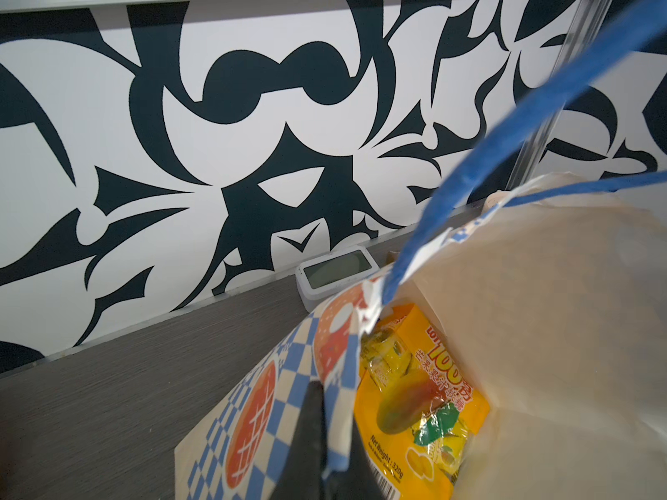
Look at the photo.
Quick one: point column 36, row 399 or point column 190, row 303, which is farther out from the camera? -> point column 190, row 303
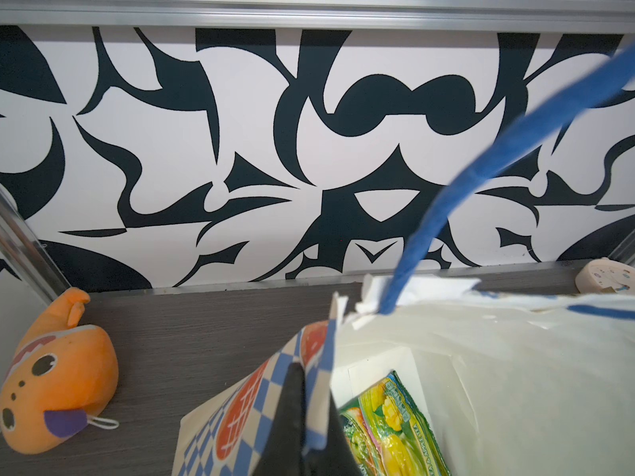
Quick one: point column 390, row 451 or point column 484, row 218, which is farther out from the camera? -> point column 484, row 218
